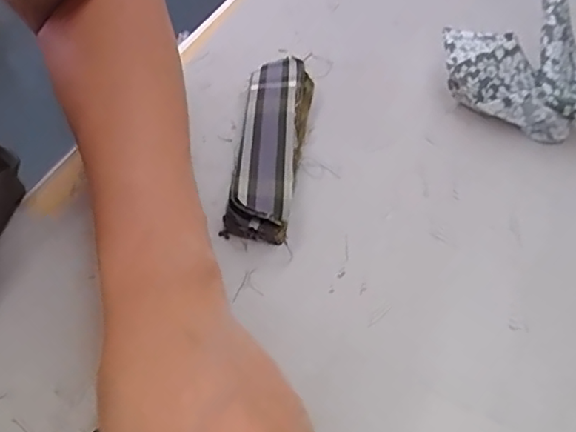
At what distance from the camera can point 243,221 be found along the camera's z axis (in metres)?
0.324

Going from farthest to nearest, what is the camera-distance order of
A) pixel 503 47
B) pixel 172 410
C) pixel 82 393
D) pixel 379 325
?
pixel 503 47 > pixel 379 325 > pixel 82 393 > pixel 172 410

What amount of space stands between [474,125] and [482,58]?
4.6cm

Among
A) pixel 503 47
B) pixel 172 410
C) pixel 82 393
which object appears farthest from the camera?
pixel 503 47

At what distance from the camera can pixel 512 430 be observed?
0.276 m

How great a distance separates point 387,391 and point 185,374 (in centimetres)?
11.2

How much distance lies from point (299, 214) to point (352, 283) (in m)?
0.053

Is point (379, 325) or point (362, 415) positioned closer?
point (362, 415)

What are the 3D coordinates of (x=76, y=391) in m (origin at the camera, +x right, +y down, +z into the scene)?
(-0.097, 0.081, 0.262)

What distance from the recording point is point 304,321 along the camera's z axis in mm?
305

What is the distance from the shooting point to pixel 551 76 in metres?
0.408

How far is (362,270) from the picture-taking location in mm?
328

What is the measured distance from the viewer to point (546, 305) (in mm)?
324

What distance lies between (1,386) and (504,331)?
250 millimetres

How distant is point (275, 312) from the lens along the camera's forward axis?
30.7 cm

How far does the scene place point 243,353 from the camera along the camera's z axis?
0.766ft

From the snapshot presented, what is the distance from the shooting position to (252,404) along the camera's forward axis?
0.217 metres

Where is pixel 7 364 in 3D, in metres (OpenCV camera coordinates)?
(-0.132, 0.070, 0.264)

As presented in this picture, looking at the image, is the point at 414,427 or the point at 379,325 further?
the point at 379,325

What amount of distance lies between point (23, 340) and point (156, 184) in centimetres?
10.1

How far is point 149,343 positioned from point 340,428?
103mm

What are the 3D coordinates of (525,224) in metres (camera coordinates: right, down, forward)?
(0.142, 0.005, 0.364)

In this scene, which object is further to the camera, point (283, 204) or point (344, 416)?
point (283, 204)
